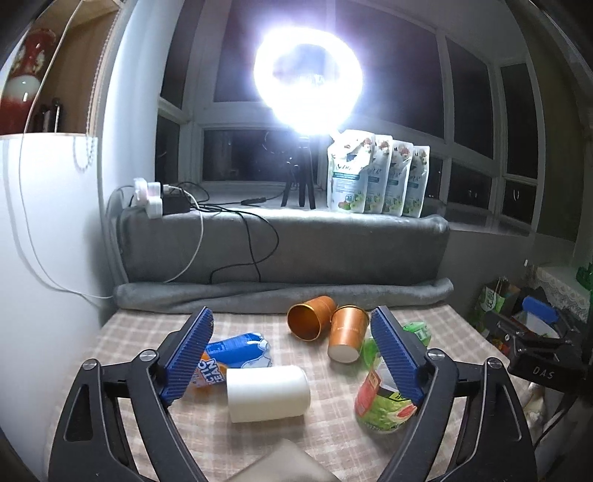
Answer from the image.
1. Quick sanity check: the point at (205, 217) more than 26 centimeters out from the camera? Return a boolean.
True
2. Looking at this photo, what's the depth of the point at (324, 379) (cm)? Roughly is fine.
Roughly 30 centimeters
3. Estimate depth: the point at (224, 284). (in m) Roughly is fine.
Roughly 0.46 meters
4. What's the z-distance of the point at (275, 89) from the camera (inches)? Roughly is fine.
Roughly 17 inches
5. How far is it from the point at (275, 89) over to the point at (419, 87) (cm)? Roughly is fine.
Roughly 125 centimeters
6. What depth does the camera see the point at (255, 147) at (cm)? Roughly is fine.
Roughly 110 centimeters
